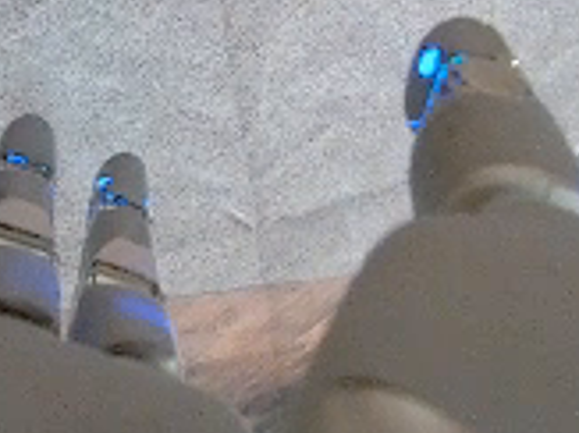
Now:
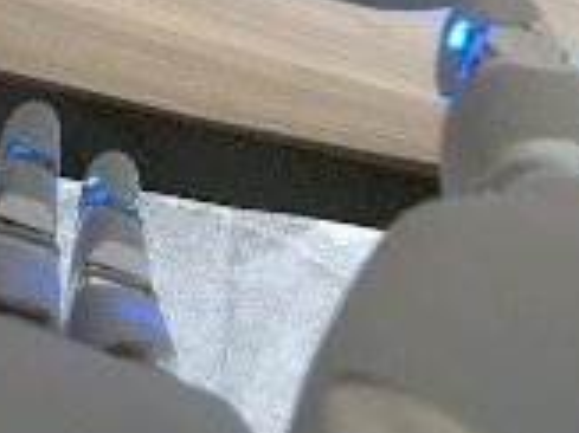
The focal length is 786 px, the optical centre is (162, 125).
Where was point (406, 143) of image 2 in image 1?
out of view
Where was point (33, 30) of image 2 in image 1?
out of view
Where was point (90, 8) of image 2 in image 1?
out of view
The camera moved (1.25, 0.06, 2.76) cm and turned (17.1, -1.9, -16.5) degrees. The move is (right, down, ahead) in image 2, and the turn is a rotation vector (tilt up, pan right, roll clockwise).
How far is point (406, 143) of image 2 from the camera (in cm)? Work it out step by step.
In image 1: out of view, so can't triangulate
Estimated depth ≈ 55.0 cm
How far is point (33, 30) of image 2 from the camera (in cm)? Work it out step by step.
In image 1: out of view, so can't triangulate
Estimated depth ≈ 42.3 cm
